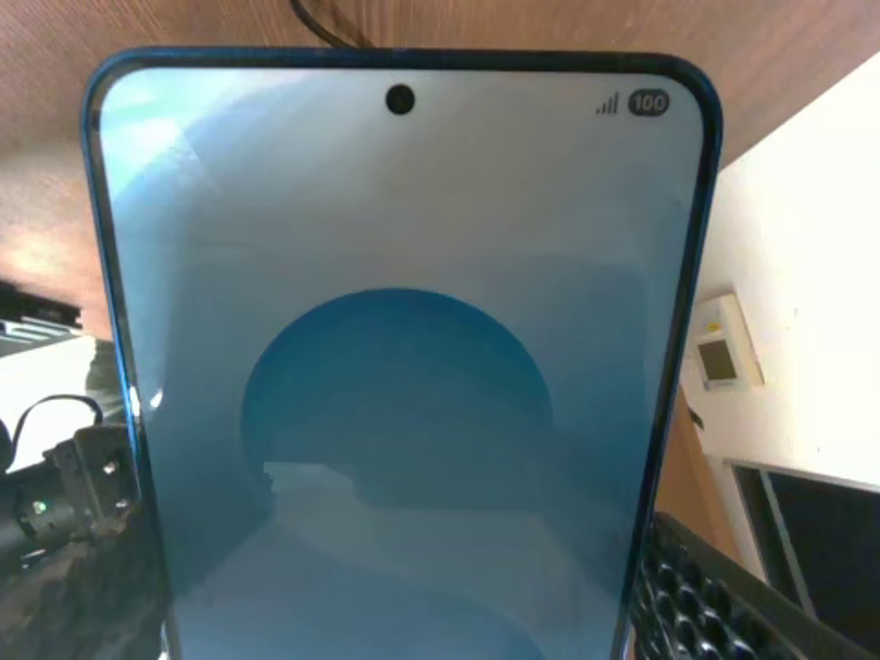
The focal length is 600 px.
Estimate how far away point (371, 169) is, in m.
0.073
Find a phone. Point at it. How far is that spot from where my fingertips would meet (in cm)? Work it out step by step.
Where the fingertips would meet: at (403, 542), depth ~ 9.5 cm
Phone: at (402, 220), depth ~ 7.5 cm
Forward = object depth - fingertip depth = 7.5 - 9.5 = -2.0 cm
Right of the fingertips ~ 0.0 cm
Down from the fingertips ~ -4.8 cm
Straight-line distance = sqrt(forward**2 + right**2 + down**2) = sqrt((-2.0)**2 + 0.0**2 + (-4.8)**2) = 5.2 cm
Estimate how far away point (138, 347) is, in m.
0.081
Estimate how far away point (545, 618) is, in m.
0.095
